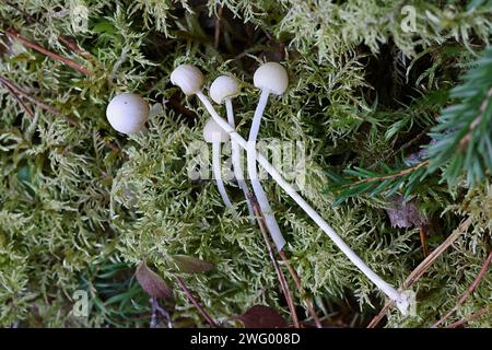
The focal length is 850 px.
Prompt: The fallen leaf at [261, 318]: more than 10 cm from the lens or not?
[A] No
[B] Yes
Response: B

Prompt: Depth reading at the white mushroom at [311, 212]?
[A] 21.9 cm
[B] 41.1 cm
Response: A

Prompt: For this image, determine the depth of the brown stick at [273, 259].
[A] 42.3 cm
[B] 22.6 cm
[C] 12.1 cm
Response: B

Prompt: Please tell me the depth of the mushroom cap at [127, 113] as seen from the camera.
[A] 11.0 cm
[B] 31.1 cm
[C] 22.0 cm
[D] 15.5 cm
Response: C

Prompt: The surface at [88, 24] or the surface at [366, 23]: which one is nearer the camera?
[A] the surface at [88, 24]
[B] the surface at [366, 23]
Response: B

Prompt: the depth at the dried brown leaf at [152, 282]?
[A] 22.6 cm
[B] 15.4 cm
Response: A

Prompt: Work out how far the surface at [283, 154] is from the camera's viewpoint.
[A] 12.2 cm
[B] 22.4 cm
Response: B

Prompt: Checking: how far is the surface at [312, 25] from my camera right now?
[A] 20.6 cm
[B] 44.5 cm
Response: A

